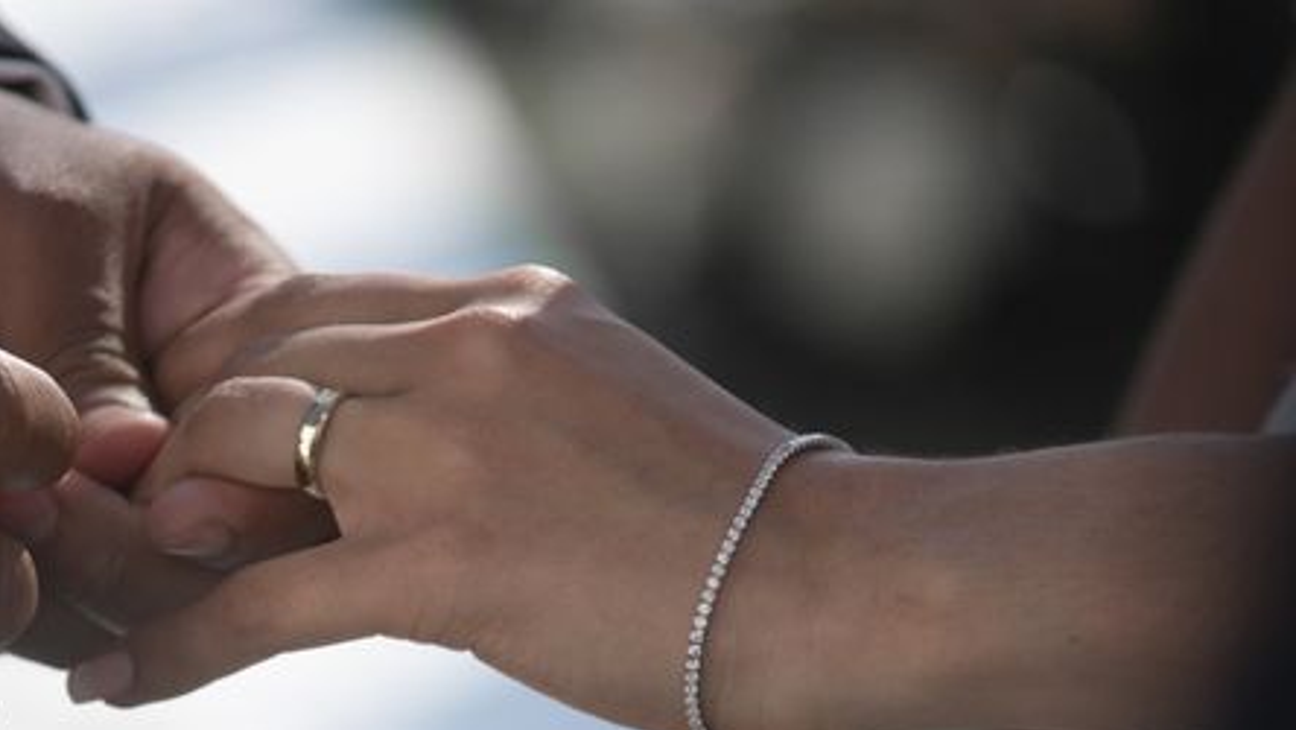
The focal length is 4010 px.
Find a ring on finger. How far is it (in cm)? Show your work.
Position in the image: (313, 439)
Edges: (305, 494), (322, 386)
Apparent span = sqrt((322 - 305)**2 + (494 - 386)**2) = 109 px
Real span ~ 2.0 cm
Depth = focal length * real span / apparent span = 4010 * 2.0 / 109 = 73.6 cm
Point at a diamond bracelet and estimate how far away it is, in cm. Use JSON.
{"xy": [710, 608], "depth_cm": 69.2}
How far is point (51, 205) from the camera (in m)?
0.775
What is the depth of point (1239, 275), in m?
0.856
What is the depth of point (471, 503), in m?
0.714
